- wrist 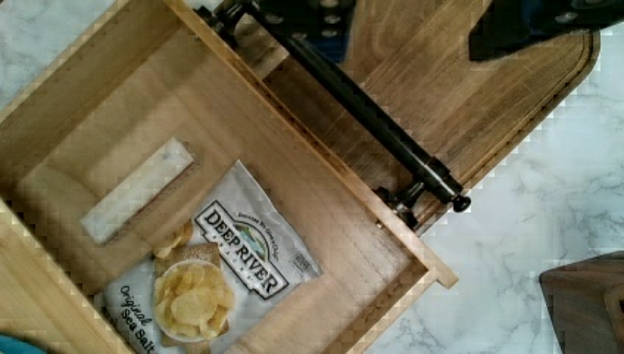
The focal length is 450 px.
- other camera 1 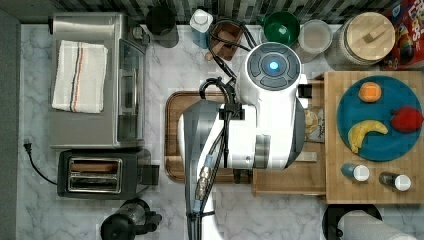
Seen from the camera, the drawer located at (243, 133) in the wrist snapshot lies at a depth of 17.7 in.
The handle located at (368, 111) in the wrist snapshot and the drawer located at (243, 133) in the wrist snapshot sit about 5.3 in from each other.
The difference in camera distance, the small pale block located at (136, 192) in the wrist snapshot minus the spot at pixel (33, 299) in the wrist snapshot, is 3.0 in.
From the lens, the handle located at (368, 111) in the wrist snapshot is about 15.2 in away.
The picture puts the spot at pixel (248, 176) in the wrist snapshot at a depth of 16.9 in.
